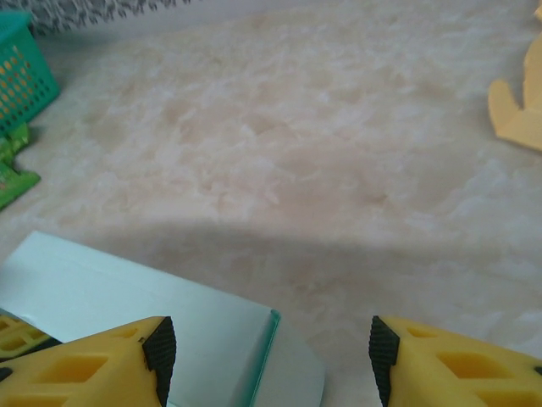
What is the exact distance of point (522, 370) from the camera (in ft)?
0.20

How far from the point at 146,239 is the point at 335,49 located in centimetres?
29.5

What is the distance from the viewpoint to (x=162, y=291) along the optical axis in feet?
0.43

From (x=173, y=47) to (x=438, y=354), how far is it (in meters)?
0.54

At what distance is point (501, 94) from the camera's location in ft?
0.80

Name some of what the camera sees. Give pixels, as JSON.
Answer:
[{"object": "box", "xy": [170, 311]}]

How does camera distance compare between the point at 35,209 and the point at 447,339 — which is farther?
the point at 35,209

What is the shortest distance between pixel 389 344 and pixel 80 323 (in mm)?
115

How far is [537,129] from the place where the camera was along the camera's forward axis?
9.29 inches

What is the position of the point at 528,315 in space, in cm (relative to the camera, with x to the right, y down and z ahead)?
(14.4, 6.1, 18.5)

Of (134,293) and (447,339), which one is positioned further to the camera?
(134,293)

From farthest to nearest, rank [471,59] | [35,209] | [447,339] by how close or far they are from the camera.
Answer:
[35,209] → [471,59] → [447,339]

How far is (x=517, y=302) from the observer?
190 mm

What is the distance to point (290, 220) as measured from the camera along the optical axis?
26.5 centimetres

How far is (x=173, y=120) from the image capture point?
390 mm

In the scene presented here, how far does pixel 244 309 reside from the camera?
118mm

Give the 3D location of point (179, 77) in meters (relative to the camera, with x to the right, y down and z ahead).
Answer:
(-0.122, -0.173, 0.444)

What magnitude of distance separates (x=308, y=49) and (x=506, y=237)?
30.0 cm
